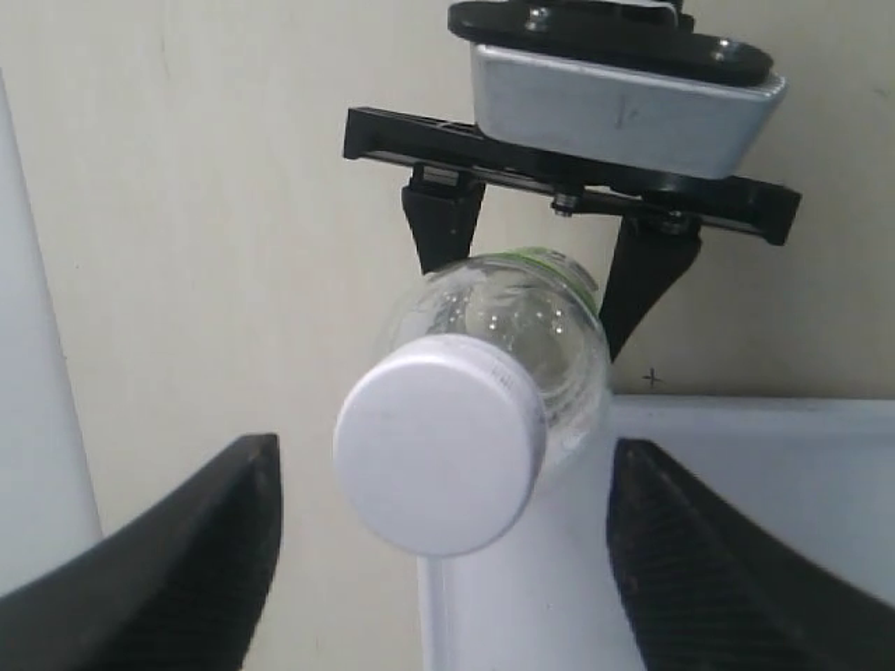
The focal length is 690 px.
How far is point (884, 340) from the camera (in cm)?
29.3
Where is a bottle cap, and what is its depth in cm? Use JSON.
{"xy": [439, 443], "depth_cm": 12.3}
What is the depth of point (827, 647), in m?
0.062
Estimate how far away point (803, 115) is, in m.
0.298
